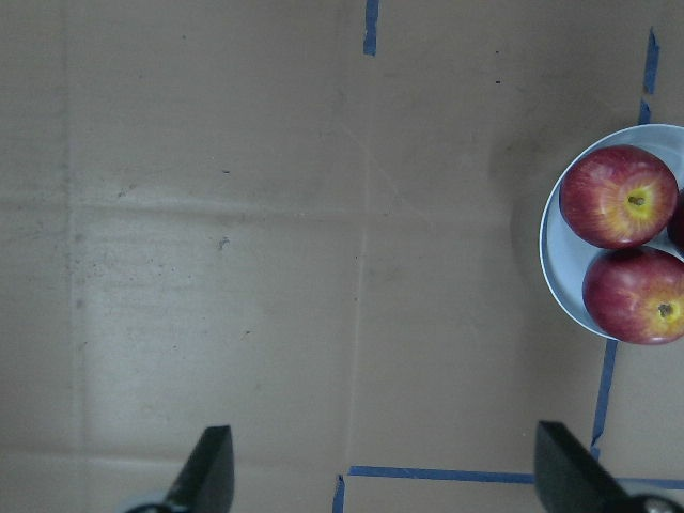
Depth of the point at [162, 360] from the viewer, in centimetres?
Roughly 44.0 centimetres.
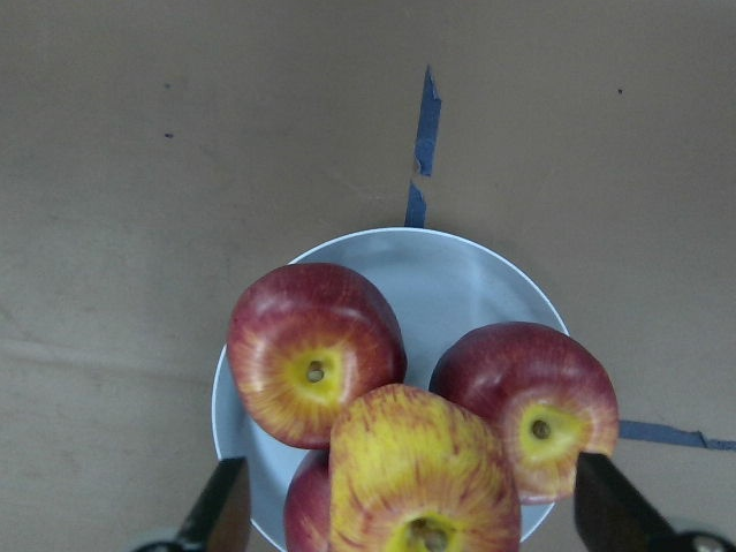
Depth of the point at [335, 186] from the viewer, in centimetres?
Roughly 26.7 centimetres.
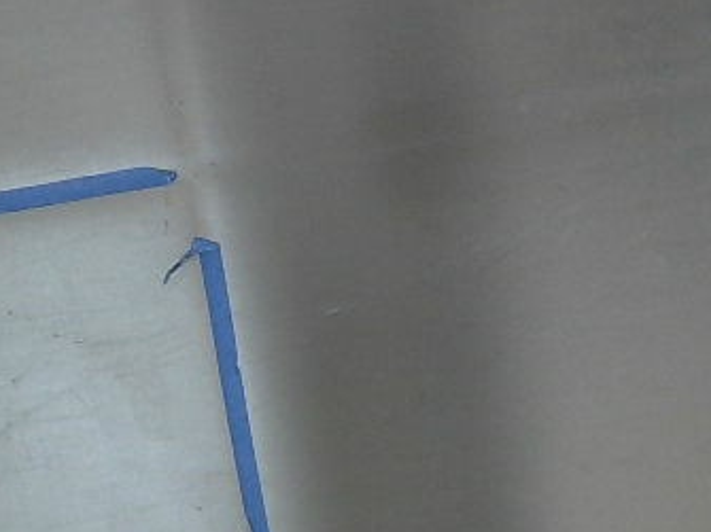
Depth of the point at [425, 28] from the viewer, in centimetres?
Roughly 42.7 centimetres.
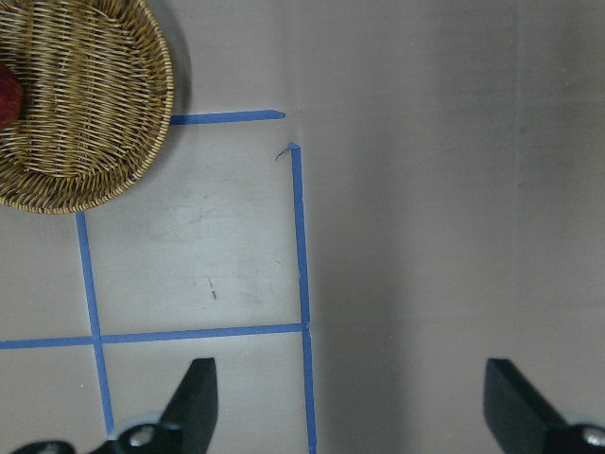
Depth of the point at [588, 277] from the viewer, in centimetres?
Roughly 49.5 centimetres.
